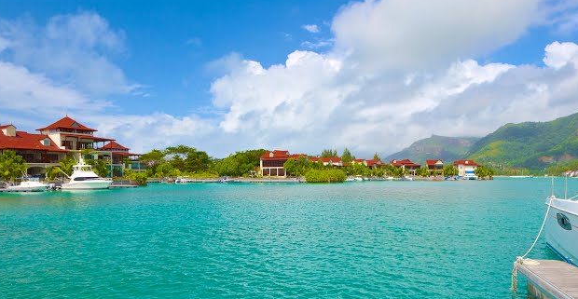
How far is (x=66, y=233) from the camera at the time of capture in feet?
88.5

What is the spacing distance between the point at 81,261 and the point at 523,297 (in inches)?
724

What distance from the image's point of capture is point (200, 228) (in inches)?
1120

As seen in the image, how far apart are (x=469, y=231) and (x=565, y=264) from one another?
43.5ft

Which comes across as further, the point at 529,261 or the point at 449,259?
the point at 449,259

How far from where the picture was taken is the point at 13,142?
277 feet

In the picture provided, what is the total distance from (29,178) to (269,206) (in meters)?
56.0

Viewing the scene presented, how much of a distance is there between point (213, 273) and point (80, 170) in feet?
252

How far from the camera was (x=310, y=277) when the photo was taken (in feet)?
48.5

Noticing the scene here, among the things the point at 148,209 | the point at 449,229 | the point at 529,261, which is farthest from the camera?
the point at 148,209

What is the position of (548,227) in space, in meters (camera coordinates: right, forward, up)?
(12.91, 17.76, -3.89)

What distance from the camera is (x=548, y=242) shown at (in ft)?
58.3

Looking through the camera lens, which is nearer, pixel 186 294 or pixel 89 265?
pixel 186 294

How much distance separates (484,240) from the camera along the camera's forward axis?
68.7 ft

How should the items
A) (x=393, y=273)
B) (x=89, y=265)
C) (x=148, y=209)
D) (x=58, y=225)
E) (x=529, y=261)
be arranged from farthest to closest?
1. (x=148, y=209)
2. (x=58, y=225)
3. (x=89, y=265)
4. (x=393, y=273)
5. (x=529, y=261)

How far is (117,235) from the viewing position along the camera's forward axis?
25.8m

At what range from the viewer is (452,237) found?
22.1m

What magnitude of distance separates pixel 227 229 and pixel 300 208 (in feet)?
53.8

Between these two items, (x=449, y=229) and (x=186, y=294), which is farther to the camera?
(x=449, y=229)

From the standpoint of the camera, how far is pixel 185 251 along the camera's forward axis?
20.3 m

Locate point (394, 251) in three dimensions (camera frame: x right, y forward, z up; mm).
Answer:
(5463, 19016, -5223)

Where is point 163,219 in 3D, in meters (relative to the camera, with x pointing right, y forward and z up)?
(-10.45, 33.98, -6.10)

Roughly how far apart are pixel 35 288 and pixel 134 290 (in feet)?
11.6
